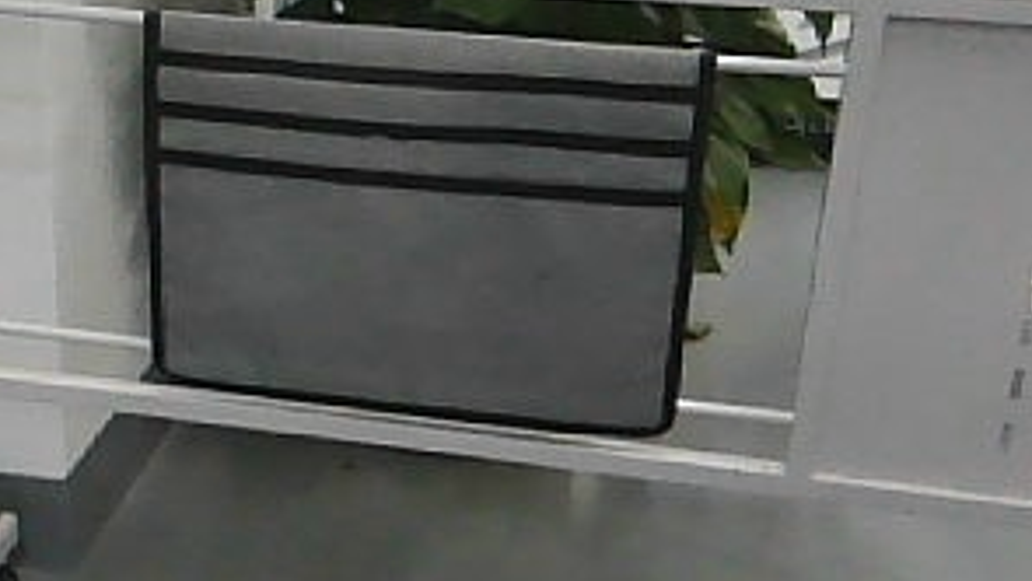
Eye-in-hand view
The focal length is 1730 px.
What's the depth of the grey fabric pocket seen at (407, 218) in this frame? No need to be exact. 1.26 m
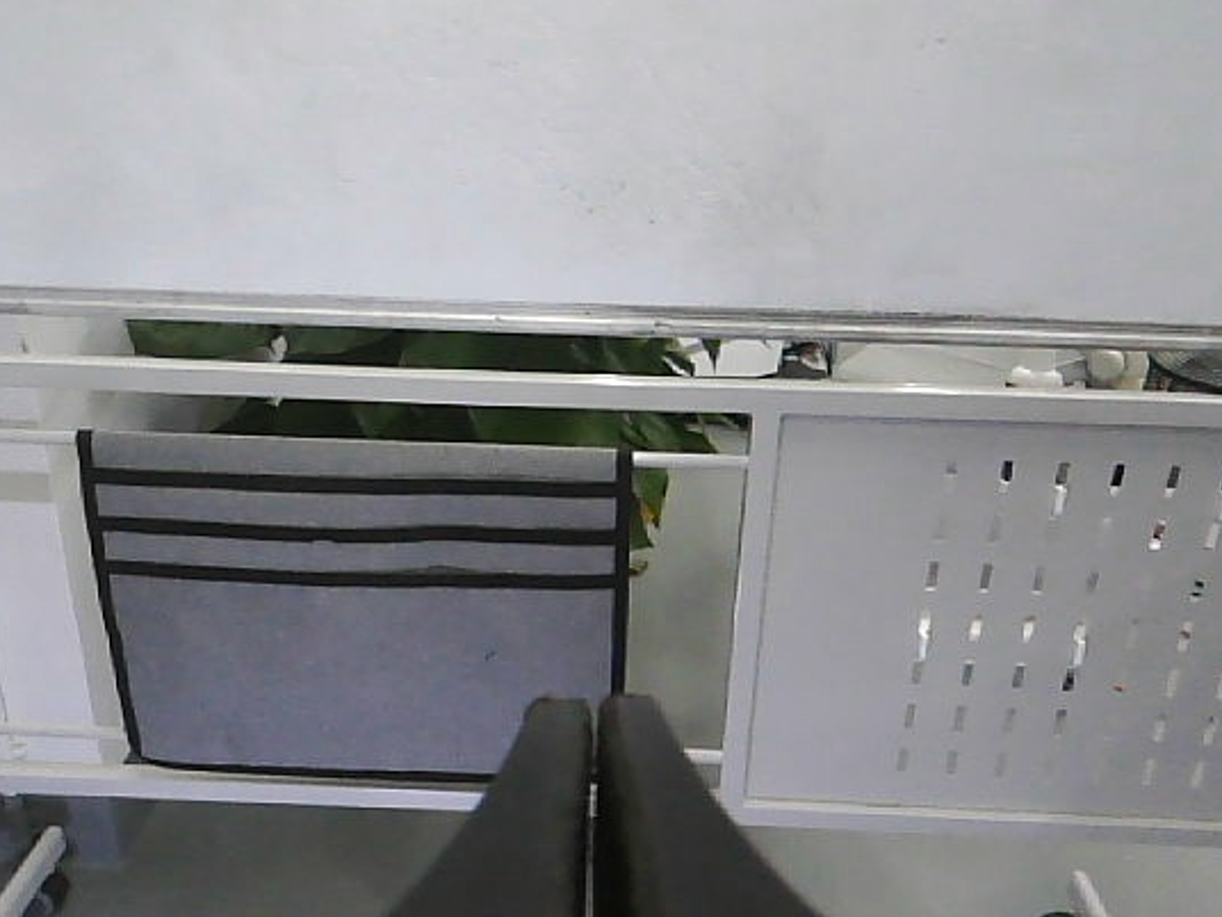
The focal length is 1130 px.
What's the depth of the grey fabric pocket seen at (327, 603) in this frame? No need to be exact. 0.87 m
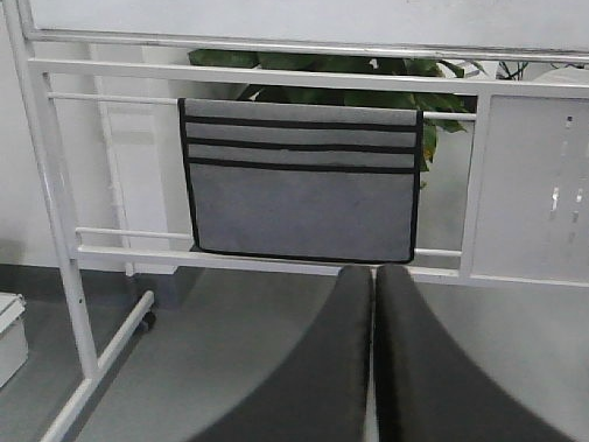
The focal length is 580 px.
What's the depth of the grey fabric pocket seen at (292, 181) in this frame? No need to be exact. 1.00 m
